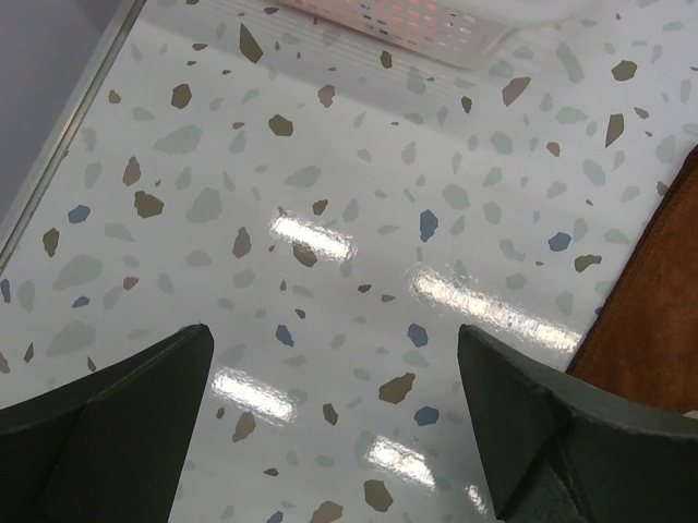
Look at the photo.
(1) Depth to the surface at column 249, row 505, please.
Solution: Approx. 26.5 centimetres
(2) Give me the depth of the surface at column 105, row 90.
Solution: Approx. 30.3 centimetres
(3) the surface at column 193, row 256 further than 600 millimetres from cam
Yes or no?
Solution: No
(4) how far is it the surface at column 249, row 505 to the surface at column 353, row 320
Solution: Approx. 13.3 centimetres
